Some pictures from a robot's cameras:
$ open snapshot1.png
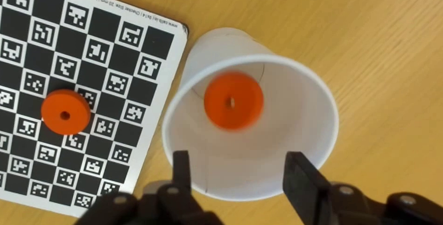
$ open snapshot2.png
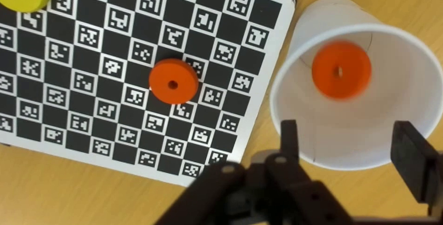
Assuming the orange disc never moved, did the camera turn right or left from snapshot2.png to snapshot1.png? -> right
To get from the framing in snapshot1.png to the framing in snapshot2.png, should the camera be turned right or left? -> left
